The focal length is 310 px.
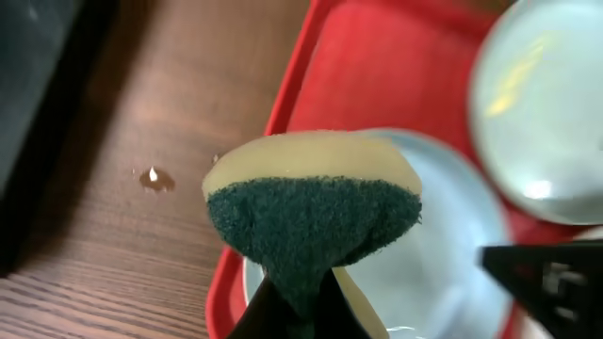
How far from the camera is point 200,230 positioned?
212mm

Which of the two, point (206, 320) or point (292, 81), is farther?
point (292, 81)

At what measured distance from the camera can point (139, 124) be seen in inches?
8.35

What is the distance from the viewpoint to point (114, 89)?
0.21m

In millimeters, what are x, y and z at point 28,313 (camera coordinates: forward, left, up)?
(195, 175, -92)

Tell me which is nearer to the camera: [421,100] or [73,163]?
[73,163]

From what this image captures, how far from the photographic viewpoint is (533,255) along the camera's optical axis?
0.618ft

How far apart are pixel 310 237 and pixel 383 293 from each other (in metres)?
0.18

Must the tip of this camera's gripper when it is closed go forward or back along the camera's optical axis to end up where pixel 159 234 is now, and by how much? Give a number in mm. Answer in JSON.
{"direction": "forward", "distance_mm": 113}

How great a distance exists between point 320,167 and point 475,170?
0.22 m

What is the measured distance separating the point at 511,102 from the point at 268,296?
25.9cm

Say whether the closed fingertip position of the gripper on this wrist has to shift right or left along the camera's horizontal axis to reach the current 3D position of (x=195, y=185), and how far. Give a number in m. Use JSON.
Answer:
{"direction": "left", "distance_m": 0.074}

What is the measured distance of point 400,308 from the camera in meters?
0.22

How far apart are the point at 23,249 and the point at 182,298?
0.349ft

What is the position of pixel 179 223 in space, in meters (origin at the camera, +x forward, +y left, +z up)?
(0.211, 0.085, -0.037)

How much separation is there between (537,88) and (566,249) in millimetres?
142

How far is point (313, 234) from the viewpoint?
6.8 centimetres

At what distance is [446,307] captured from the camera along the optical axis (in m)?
0.23

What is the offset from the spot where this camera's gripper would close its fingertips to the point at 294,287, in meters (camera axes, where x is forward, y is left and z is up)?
(-0.025, 0.001, 0.007)

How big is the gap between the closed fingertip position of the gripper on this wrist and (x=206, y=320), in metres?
0.13

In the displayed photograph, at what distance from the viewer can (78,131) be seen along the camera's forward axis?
0.677ft

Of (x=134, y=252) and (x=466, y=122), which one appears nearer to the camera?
(x=134, y=252)

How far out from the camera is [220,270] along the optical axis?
19.9cm

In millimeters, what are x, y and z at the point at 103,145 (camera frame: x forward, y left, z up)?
(208, 136, 17)

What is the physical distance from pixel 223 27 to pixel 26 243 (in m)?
0.20
